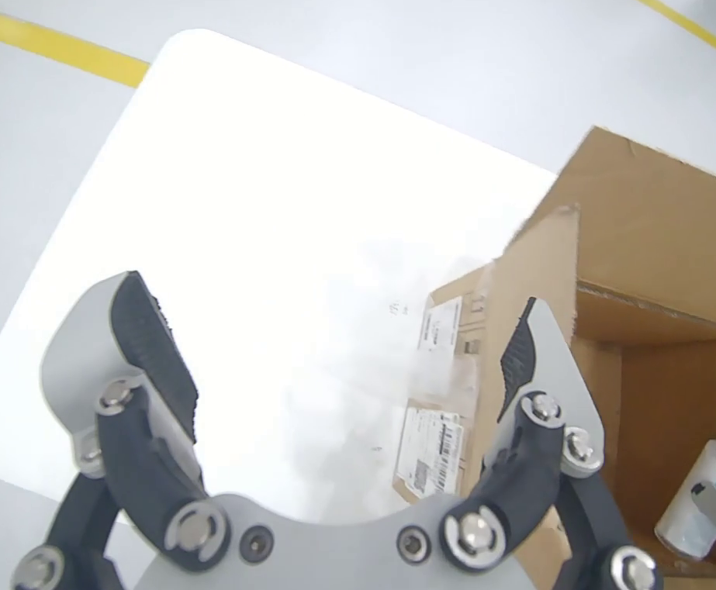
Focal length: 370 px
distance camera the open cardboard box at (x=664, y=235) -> The open cardboard box at (x=664, y=235) has a depth from the camera of 29.9 centimeters.
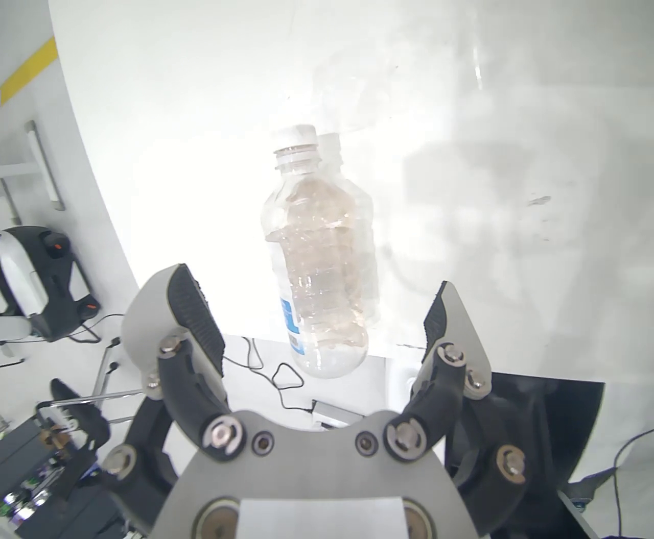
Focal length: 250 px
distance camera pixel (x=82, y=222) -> Pixel (x=82, y=222) has a depth from the camera of 128.1 centimeters.
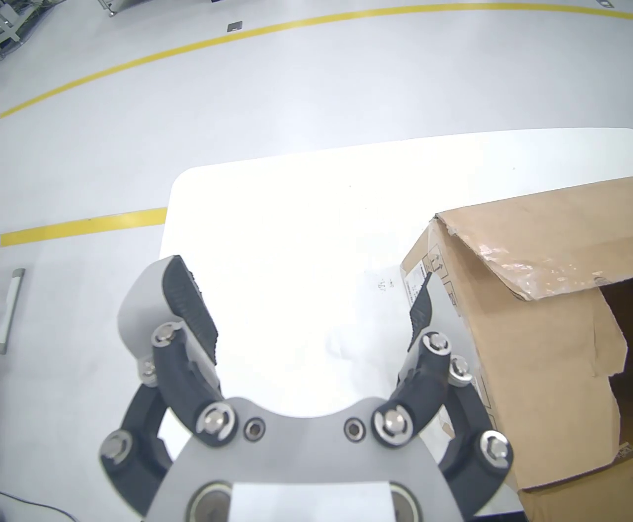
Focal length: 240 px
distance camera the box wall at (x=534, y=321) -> The box wall at (x=534, y=321) has a depth from the camera of 18.7 centimeters.
